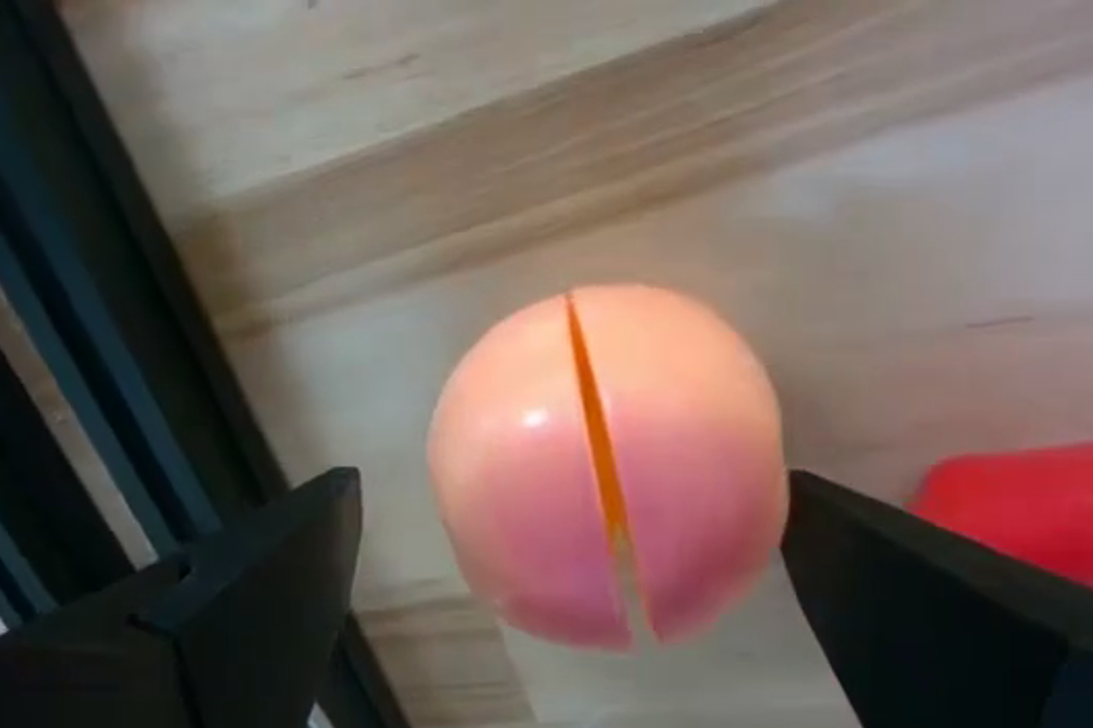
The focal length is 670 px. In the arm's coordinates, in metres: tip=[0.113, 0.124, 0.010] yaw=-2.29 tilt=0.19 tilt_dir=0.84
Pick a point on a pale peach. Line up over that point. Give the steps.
Pale peach: pixel (606, 461)
Where the gripper would land: (571, 499)
Gap right in the image ≈ 0.006 m
Gap up in the image ≈ 0.016 m
Image right, in the arm's axes = (cos(yaw), sin(yaw)) = (cos(-2.29), sin(-2.29)) = (-0.659, -0.752)
Image up, in the arm's axes = (-sin(yaw), cos(yaw)) = (0.752, -0.659)
Move = gap right × image right + gap up × image up = 0.006 × (-0.659, -0.752) + 0.016 × (0.752, -0.659) = (0.008, -0.015) m
Target = tip + move = (0.113, 0.124) + (0.008, -0.015) = (0.121, 0.109) m
Length of the move = √(0.008² + (-0.015)²) = 0.017 m
Lined up already (within 0.02 m)? 0.017 < 0.02, so yes
